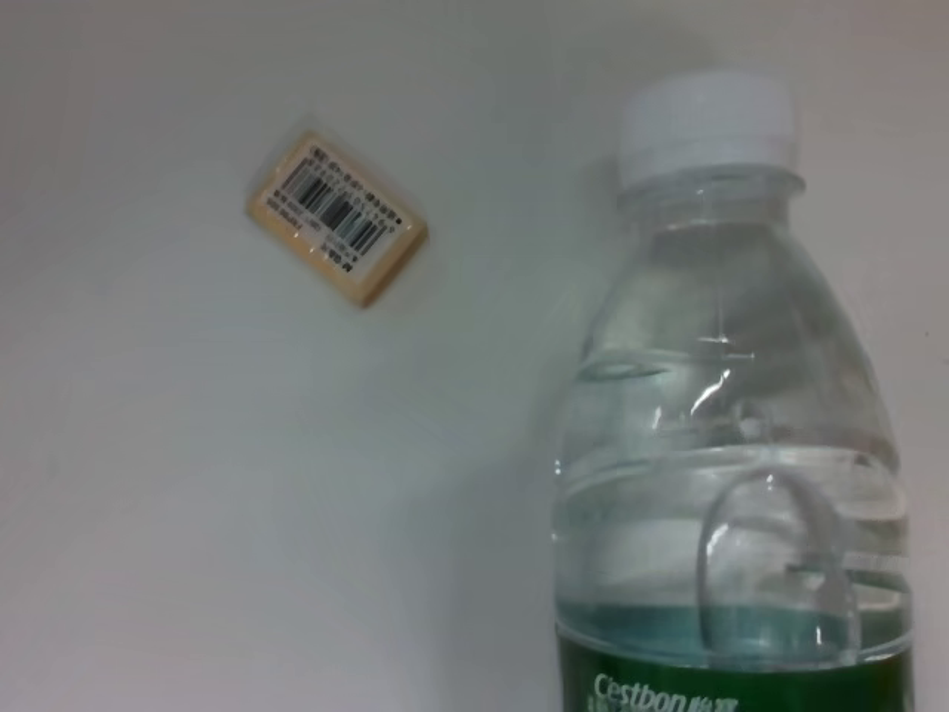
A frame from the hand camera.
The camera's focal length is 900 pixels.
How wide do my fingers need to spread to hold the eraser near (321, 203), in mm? 22 millimetres
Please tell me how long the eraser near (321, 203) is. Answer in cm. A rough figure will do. 3 centimetres
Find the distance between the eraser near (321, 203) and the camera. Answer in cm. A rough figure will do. 18 centimetres
